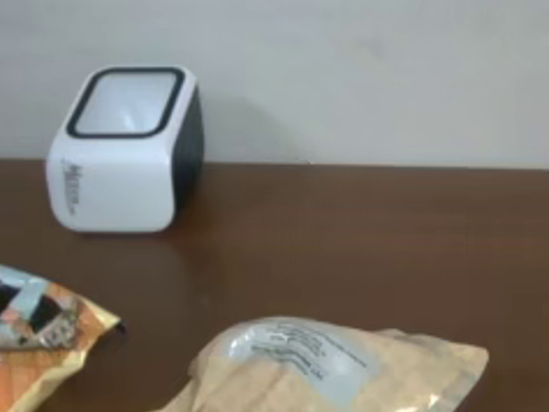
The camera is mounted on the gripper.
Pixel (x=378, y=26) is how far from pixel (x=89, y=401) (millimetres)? They're about 348 mm apart.
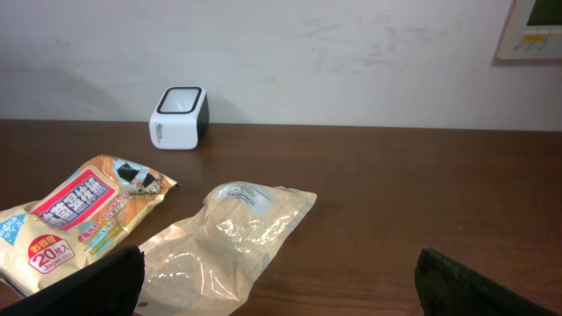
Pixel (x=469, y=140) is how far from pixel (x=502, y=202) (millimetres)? They're about 203 mm apart.
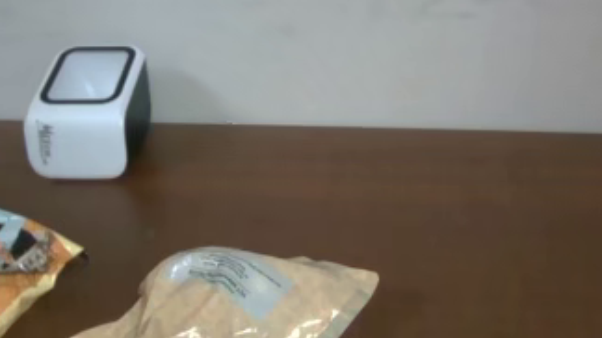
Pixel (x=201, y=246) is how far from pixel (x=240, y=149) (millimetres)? They're about 165 mm apart.
